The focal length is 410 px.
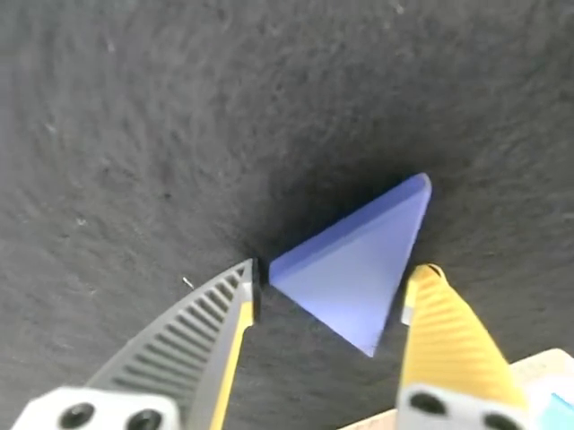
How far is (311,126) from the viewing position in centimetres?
9.1

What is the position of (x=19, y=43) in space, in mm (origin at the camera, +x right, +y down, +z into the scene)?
(-49, -31, 77)

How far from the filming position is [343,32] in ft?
0.251

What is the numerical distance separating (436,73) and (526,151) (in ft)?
0.101

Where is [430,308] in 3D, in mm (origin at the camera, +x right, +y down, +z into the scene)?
(39, 25, 104)

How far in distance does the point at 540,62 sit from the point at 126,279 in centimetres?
11.5

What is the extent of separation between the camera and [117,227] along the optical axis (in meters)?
0.107

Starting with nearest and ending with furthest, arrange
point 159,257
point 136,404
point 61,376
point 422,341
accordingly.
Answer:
point 136,404
point 422,341
point 159,257
point 61,376

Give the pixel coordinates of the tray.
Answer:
(543, 366)

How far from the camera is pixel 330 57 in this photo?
0.262 feet

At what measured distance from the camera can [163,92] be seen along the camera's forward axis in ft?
0.273

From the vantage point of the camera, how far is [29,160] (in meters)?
0.095

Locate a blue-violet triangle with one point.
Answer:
[354, 261]

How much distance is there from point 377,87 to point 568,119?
1.66 inches

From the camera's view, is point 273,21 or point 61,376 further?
point 61,376

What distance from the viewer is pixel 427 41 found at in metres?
0.078

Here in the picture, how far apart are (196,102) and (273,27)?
22 mm

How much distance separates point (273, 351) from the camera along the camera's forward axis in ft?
0.513
